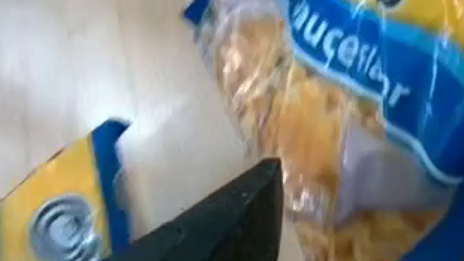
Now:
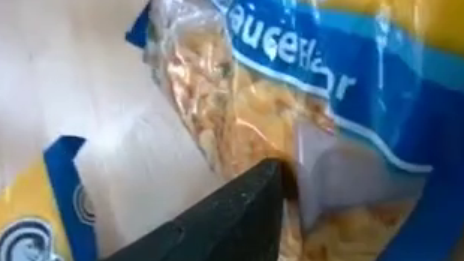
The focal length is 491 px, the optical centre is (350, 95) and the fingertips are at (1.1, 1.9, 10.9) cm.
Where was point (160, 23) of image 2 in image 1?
[220, 7]
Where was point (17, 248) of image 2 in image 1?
[55, 224]
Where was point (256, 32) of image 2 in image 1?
[318, 31]
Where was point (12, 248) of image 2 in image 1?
[50, 224]
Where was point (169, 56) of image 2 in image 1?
[223, 40]
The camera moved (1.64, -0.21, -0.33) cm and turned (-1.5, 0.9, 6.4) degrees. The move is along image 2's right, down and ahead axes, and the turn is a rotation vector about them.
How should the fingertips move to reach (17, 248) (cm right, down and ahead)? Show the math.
Match in image 1: (55, 224)
Lens distortion: small
With the camera's turn undone = (55, 224) rotated by (1.5, -0.9, -6.4) degrees = (62, 244)
Parallax in x = 62 - 17 = 45 px
Pixels from centre = 62 - 350 = -288 px
Depth = (focal length * move right - pixels from centre * move ahead) / parallax = (491 * 1.64 - (-288) * (-0.33)) / 45 = (805.24 - 95.04) / 45 = 710.2 / 45 = 15.8 cm
Right of the camera: about -10.9 cm
Down from the camera: about 5.0 cm
Offset = (right, down, depth) - fingertips = (-10.9, 5.0, 15.8) - (1.1, 1.9, 10.9) = (-12.0, 3.1, 4.9) cm
Between the fingers? no
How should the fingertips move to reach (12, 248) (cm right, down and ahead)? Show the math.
Match in image 1: (50, 224)
Lens distortion: small
With the camera's turn undone = (50, 224) rotated by (1.5, -0.9, -6.4) degrees = (57, 245)
Parallax in x = 57 - 12 = 45 px
Pixels from centre = 57 - 350 = -293 px
Depth = (focal length * move right - pixels from centre * move ahead) / parallax = (491 * 1.64 - (-293) * (-0.33)) / 45 = (805.24 - 96.69) / 45 = 708.55 / 45 = 15.7 cm
Right of the camera: about -11.0 cm
Down from the camera: about 5.0 cm
Offset = (right, down, depth) - fingertips = (-11.0, 5.0, 15.7) - (1.1, 1.9, 10.9) = (-12.1, 3.1, 4.8) cm
Between the fingers? no
